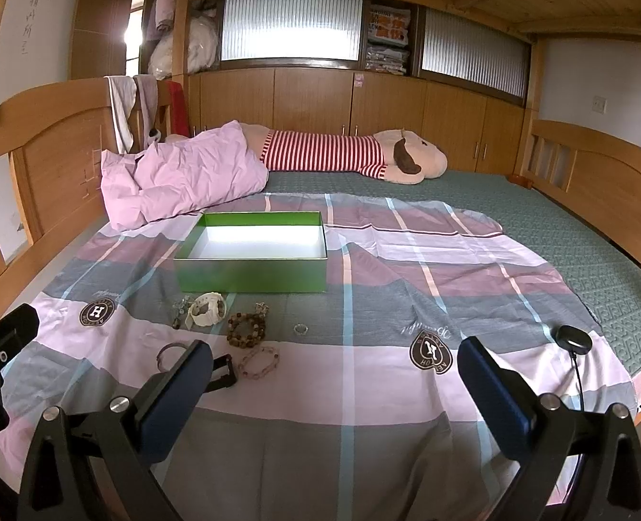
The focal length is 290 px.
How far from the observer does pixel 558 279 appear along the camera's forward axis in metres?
0.555

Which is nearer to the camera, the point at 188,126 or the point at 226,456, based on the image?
the point at 226,456

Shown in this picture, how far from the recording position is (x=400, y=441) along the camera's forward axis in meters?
0.285

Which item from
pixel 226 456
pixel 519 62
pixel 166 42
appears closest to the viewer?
pixel 226 456

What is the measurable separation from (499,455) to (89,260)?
879 millimetres

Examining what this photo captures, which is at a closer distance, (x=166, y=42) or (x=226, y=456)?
(x=226, y=456)

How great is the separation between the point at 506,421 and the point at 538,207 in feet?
4.591

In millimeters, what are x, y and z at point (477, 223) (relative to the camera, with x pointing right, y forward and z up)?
(487, 819, 117)

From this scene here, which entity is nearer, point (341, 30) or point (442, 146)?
point (341, 30)

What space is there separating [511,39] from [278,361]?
6.370 feet

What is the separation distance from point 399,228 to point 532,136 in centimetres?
131.0

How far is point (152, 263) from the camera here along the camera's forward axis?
1.889 feet

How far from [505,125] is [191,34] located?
69.39 inches

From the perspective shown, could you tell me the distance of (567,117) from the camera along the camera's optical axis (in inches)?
38.19

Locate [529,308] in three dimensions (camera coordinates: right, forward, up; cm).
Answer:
(42.2, 48.0, -9.9)

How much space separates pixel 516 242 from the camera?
694 millimetres

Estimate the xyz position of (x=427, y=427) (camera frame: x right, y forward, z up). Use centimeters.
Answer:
(12.6, 29.8, -20.3)

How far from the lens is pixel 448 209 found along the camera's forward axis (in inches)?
34.73

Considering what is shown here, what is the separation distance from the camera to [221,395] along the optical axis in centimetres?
33.6

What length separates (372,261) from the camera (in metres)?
0.587

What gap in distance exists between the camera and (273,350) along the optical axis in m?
0.407

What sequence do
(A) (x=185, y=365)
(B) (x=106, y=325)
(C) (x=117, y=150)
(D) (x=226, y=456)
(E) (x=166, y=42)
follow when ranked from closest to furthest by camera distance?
(A) (x=185, y=365) < (D) (x=226, y=456) < (B) (x=106, y=325) < (C) (x=117, y=150) < (E) (x=166, y=42)

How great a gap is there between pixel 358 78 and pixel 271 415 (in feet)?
4.655
